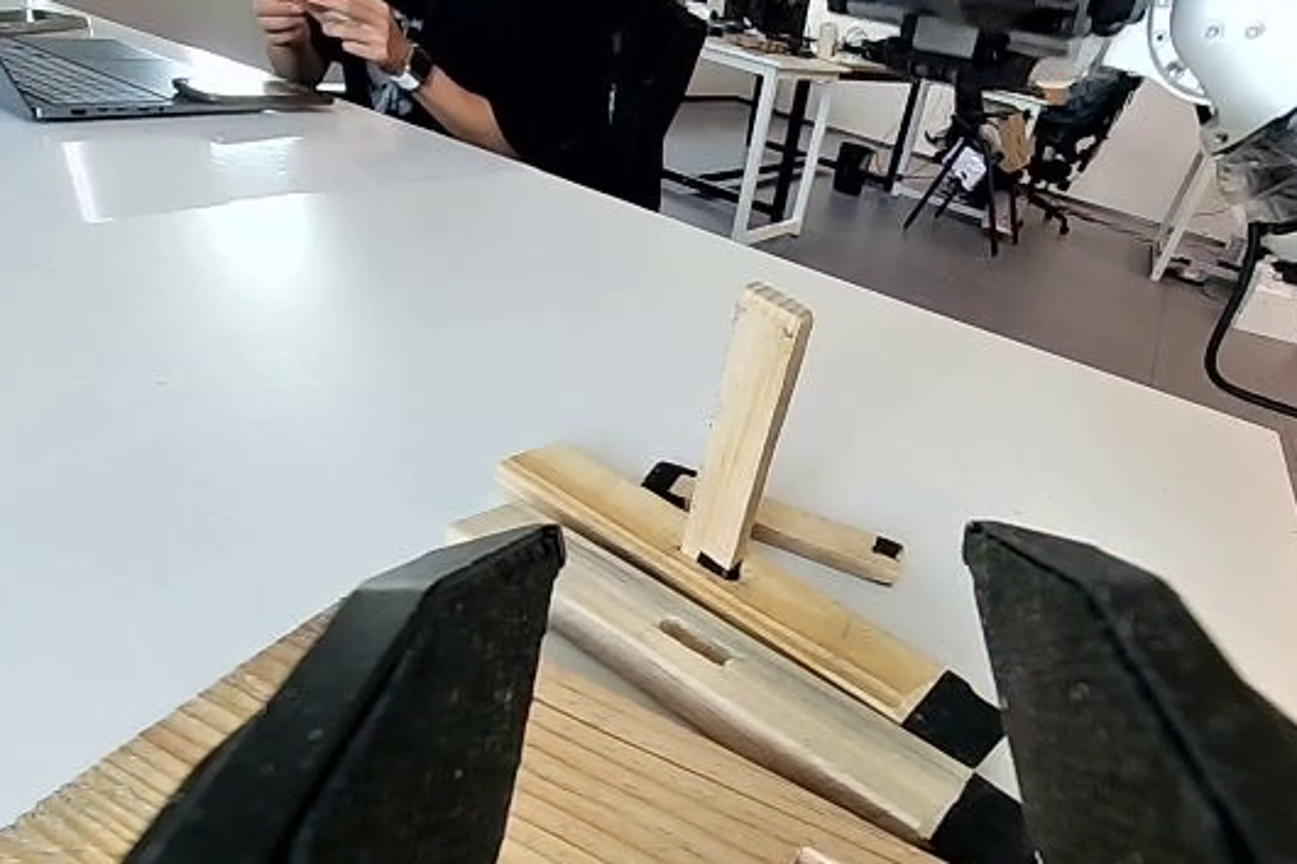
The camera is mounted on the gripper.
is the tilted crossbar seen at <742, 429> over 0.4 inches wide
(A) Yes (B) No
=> A
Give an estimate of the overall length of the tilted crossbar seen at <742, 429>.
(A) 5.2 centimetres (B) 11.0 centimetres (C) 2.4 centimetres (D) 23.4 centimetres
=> B
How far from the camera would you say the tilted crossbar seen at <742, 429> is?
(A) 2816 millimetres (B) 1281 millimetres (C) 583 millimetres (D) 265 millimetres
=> D
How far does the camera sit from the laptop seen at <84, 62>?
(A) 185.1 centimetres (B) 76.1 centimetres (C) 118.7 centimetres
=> B
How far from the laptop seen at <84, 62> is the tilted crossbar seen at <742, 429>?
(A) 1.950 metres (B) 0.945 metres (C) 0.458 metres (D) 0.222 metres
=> B
